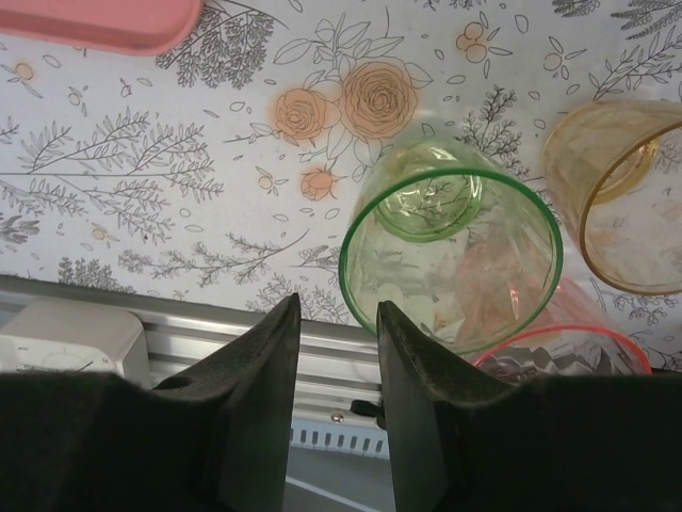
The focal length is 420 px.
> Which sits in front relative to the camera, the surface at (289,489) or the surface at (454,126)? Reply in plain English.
That's the surface at (454,126).
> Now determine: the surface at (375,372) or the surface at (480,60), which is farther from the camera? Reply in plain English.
I'd go with the surface at (375,372).
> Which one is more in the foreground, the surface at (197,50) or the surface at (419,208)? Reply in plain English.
The surface at (197,50) is in front.
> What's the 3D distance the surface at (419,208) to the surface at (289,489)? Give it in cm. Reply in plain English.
approx 30.9 centimetres
